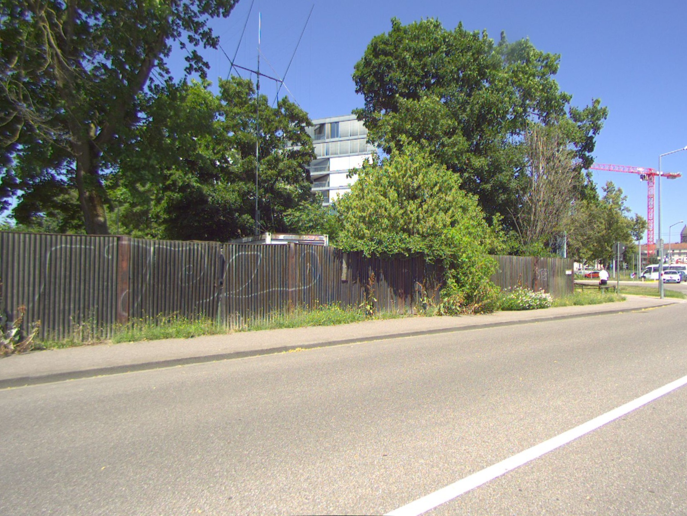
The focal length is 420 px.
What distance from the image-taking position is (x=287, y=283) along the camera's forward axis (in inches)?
433

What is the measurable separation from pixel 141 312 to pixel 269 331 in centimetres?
269

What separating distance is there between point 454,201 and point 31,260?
15761mm

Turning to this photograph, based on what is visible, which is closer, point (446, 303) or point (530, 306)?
point (446, 303)

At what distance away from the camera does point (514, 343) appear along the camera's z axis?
8468 millimetres

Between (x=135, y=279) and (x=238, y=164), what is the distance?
20.4 metres

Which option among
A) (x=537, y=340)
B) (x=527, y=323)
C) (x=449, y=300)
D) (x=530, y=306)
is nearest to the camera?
(x=537, y=340)

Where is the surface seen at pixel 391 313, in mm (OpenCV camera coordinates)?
(1433, 1592, 12631)

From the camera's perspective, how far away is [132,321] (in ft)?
28.5

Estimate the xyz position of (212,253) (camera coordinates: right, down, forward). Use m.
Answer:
(-3.00, -0.09, 9.73)

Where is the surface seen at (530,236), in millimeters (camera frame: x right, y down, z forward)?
(9109, -994, 20556)

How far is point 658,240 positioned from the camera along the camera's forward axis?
25346 millimetres

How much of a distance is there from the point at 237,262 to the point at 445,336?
5134 mm

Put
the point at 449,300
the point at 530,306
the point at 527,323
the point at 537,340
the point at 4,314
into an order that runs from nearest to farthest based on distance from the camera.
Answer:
the point at 4,314 < the point at 537,340 < the point at 527,323 < the point at 449,300 < the point at 530,306

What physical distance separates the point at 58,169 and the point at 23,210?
263 centimetres

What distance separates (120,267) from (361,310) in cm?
622

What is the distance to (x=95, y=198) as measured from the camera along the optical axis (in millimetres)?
16348

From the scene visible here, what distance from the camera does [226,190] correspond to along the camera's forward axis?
27.2m

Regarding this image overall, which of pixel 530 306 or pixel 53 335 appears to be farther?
pixel 530 306

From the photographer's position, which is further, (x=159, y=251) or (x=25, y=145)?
(x=25, y=145)

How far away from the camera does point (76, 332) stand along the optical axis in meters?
8.12

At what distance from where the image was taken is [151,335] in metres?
8.62

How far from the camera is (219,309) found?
9935mm
